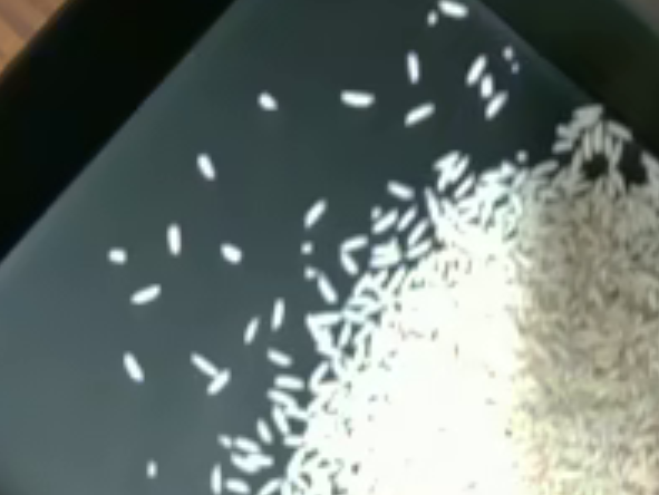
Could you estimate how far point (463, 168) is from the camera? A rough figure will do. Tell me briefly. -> Measured from the camera, point (463, 168) is 25 cm away.
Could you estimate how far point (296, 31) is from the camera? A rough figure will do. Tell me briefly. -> Measured from the camera, point (296, 31) is 26 cm away.
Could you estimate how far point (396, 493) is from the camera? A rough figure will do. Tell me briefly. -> Measured from the camera, point (396, 493) is 24 cm away.
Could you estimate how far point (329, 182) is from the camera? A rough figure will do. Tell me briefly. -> Measured from the camera, point (329, 182) is 25 cm away.
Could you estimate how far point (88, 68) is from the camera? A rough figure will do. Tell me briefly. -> Measured from the camera, point (88, 68) is 24 cm away.
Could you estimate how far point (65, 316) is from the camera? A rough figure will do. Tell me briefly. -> Measured from the camera, point (65, 316) is 26 cm away.
